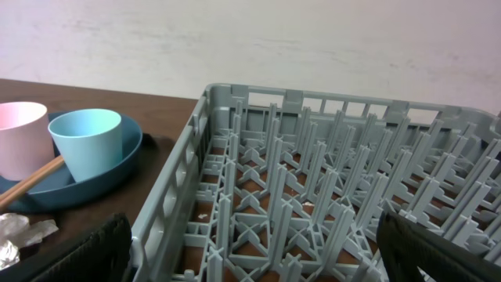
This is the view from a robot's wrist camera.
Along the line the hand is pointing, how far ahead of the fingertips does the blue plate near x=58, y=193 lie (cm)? 14.2 cm.
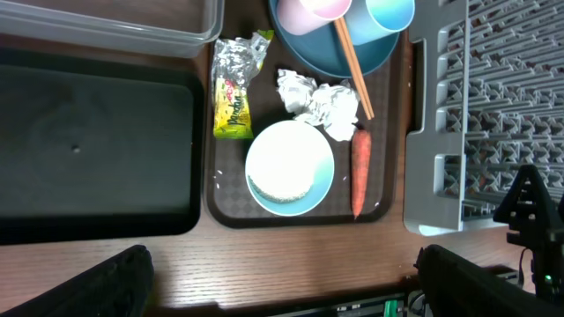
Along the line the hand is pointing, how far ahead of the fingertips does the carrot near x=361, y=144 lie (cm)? 31.7 cm.
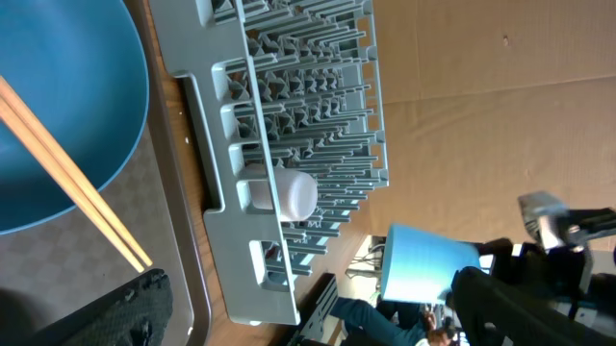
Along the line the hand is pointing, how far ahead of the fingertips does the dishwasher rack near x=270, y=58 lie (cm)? 28.8 cm.
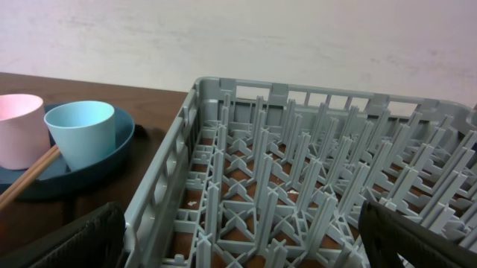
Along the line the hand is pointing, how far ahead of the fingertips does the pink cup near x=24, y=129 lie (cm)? 19.1 cm.
